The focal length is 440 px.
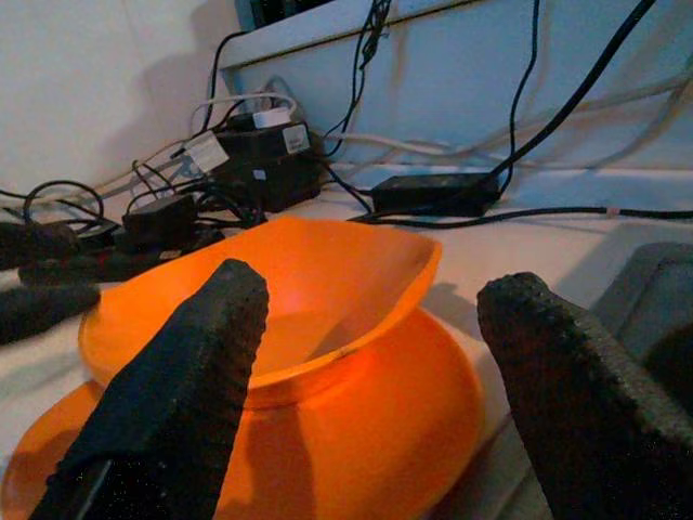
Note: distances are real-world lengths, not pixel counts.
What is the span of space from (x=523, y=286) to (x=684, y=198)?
36.1 cm

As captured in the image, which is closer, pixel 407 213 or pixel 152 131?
pixel 407 213

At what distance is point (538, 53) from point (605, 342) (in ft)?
1.262

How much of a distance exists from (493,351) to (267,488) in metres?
0.136

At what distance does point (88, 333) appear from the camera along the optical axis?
23.7cm

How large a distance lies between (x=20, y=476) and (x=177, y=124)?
0.615m

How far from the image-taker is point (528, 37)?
1.244 feet

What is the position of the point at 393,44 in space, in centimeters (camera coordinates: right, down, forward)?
(5.1, -22.9, 47.9)

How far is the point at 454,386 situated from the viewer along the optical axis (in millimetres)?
214

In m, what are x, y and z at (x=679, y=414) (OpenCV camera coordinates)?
(0.044, 0.022, 0.058)

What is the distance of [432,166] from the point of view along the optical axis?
508 mm

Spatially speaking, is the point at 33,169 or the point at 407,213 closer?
the point at 407,213

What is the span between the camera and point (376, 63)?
0.507 m

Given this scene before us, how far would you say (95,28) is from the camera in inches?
24.84

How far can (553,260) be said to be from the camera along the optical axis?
34.7 cm

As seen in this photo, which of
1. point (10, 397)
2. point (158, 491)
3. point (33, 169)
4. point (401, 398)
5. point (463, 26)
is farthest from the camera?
point (33, 169)

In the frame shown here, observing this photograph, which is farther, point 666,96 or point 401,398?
point 666,96

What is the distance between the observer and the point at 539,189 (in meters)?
0.429

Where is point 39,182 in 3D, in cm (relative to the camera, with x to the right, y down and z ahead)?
(-43.6, -9.9, 61.0)

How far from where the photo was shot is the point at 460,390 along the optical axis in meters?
0.210

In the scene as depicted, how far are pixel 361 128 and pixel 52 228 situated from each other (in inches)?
15.72

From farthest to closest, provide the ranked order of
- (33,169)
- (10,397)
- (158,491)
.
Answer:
(33,169)
(10,397)
(158,491)

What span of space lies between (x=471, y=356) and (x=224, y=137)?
0.477 meters
